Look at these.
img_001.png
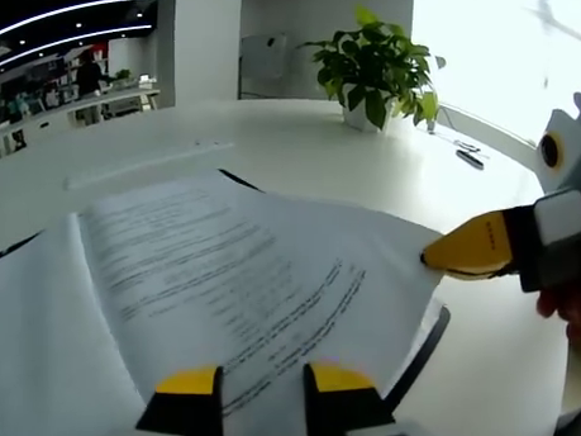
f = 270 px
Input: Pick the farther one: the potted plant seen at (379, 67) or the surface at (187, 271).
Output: potted plant seen at (379, 67)
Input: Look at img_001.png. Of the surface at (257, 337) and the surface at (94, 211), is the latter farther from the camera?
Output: yes
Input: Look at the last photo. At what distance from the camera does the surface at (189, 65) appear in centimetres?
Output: 224.5
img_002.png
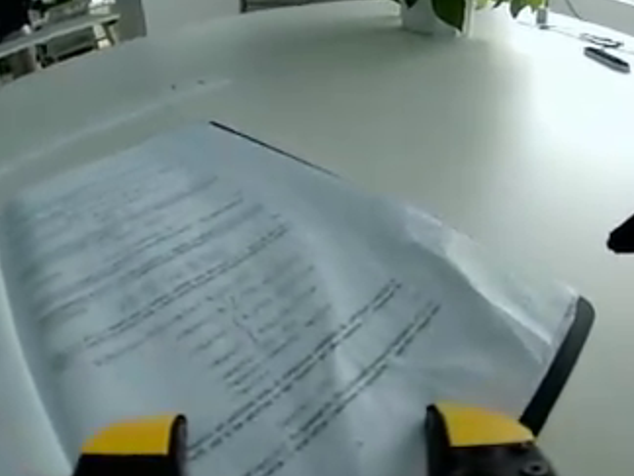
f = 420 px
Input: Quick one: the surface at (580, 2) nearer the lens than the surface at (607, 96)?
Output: no
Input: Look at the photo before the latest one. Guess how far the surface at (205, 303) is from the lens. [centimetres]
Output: 15.1
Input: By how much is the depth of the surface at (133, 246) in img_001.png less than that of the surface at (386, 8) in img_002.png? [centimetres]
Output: 78.3
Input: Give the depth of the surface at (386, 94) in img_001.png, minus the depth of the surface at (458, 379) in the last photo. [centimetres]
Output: 47.4
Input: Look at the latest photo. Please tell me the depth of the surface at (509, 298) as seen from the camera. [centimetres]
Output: 15.5
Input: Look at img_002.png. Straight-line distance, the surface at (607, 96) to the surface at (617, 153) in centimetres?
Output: 20.3
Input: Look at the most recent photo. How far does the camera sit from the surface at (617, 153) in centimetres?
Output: 28.2
